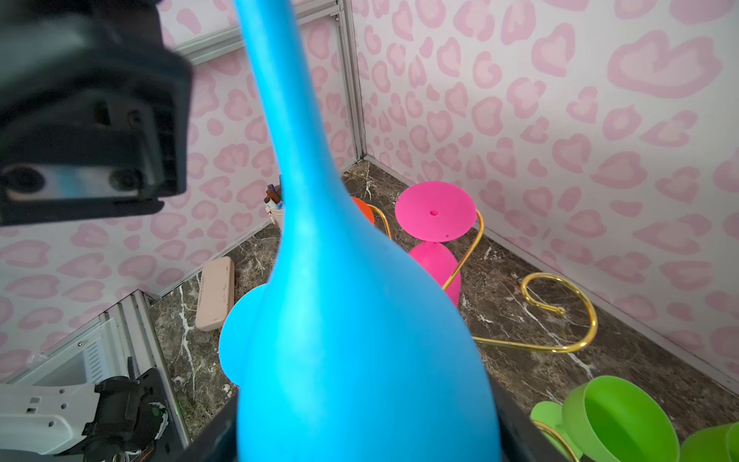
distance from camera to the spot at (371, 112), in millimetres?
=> 773 mm
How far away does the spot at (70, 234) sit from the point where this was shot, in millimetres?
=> 508 mm
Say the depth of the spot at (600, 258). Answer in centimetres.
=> 50 cm
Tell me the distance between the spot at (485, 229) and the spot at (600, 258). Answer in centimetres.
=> 22 cm
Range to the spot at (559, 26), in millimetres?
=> 371 mm
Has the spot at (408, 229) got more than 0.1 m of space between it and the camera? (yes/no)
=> yes
